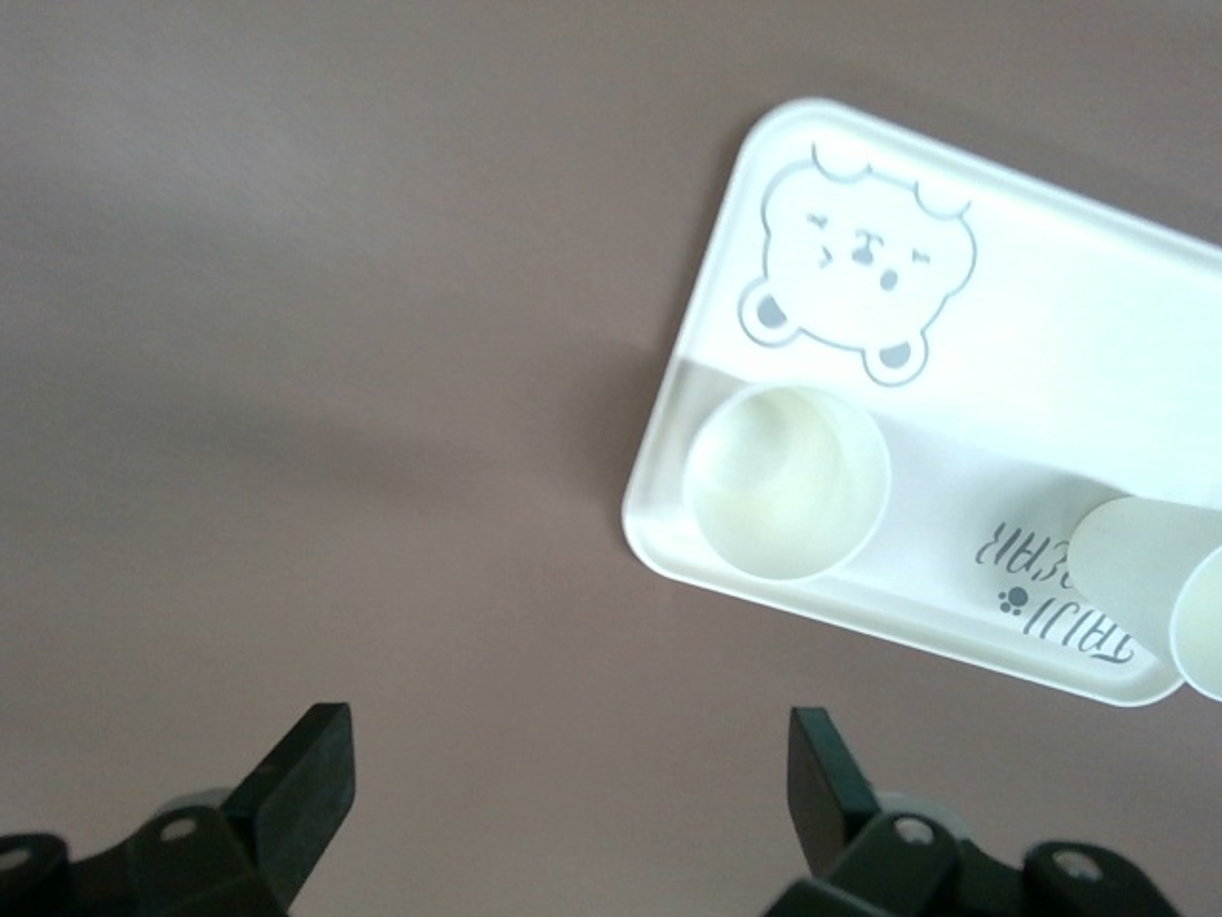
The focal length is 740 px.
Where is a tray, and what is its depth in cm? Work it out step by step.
Location: (1127, 308)
Opposite edges: (909, 645), (1042, 184)
Apparent size = √((1042 - 909)² + (645 - 184)²) = 480 px
Actual size ≈ 22.5 cm
Depth = focal length · actual size / apparent size = 740 · 22.5 / 480 = 34.7 cm
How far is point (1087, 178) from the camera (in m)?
0.336
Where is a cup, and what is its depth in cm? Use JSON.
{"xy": [787, 482], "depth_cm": 35.0}
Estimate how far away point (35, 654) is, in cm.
35.8
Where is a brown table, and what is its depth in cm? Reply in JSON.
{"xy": [287, 346], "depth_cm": 33.4}
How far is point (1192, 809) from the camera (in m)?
0.409
